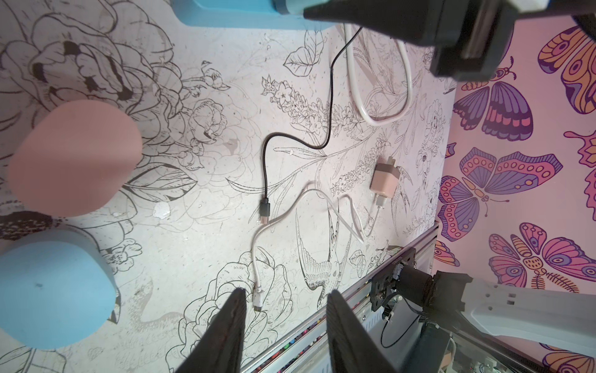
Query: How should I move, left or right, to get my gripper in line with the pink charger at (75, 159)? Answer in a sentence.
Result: To bring the tool in line with the pink charger at (75, 159), nudge it left.
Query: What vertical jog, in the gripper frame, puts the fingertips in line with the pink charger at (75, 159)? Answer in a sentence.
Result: The vertical component of the pink charger at (75, 159)'s offset from the gripper axis, in the wrist image, is 5 centimetres up.
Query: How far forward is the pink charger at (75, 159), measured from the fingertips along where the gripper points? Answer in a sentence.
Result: The forward offset of the pink charger at (75, 159) from the gripper's fingertips along the approach axis is 4 centimetres.
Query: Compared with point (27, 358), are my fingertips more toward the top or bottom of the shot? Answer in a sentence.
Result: The fingertips are nearer the top of the shot than point (27, 358).
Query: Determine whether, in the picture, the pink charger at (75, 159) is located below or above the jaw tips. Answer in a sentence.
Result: The pink charger at (75, 159) appears above the jaw tips in the picture.
